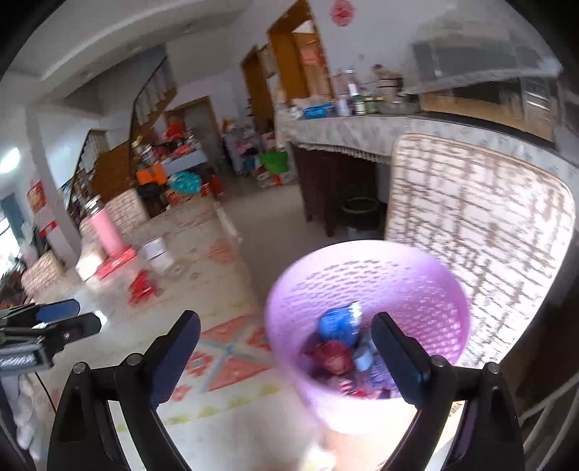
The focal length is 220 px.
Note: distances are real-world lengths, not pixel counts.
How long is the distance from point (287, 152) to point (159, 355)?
3.258 meters

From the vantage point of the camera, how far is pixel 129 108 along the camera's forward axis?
3257 mm

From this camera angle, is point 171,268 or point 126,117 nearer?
point 171,268

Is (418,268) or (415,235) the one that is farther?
(415,235)

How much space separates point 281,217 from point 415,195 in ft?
5.959

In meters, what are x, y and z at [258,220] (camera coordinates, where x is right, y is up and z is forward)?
(-0.273, 0.306, 2.247)

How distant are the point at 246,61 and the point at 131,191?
3.353 metres

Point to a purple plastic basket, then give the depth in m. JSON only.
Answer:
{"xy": [366, 290], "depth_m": 0.319}

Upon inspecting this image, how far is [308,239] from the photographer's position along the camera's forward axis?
1751 mm

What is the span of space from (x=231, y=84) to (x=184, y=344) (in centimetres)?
536.7

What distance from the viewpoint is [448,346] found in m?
0.179

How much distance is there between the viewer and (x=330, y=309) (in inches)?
13.07

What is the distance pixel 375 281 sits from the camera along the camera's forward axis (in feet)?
1.007

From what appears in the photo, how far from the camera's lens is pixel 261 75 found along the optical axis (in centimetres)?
270.9

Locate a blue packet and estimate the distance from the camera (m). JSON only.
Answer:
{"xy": [338, 324], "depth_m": 0.322}

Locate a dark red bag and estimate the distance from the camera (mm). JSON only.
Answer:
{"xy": [331, 357], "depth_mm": 277}

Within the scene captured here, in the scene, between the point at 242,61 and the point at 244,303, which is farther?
the point at 242,61

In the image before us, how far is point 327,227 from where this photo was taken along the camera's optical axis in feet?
5.489

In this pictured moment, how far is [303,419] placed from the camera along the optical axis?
14.4 cm

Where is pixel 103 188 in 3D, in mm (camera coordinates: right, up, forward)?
(-3358, 1141, 2955)
